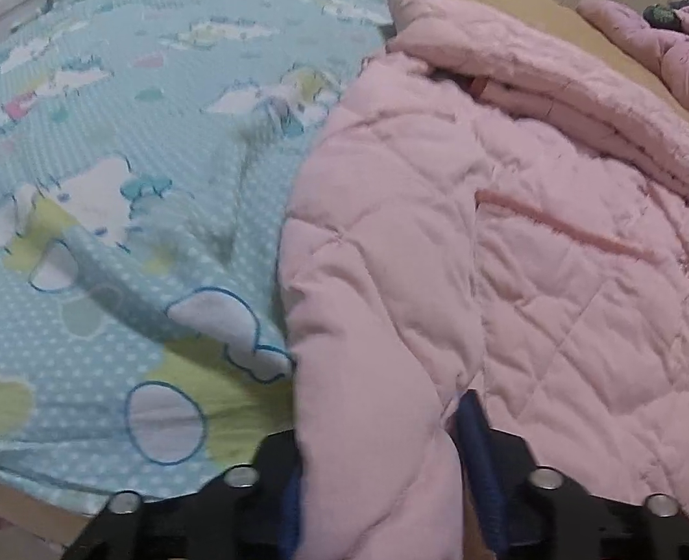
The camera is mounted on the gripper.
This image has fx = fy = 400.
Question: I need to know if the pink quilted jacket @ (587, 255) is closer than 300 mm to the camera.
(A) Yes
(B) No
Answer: A

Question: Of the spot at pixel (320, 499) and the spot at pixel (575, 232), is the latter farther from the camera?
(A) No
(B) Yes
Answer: B

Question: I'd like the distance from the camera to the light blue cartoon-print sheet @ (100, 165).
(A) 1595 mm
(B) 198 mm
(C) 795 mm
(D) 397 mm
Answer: B

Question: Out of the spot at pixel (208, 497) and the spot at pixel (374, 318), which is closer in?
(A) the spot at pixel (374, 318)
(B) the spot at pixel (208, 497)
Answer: B

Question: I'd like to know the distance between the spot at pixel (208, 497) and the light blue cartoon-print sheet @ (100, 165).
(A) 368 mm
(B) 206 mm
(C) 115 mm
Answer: B

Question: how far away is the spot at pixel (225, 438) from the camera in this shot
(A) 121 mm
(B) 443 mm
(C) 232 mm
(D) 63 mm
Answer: A

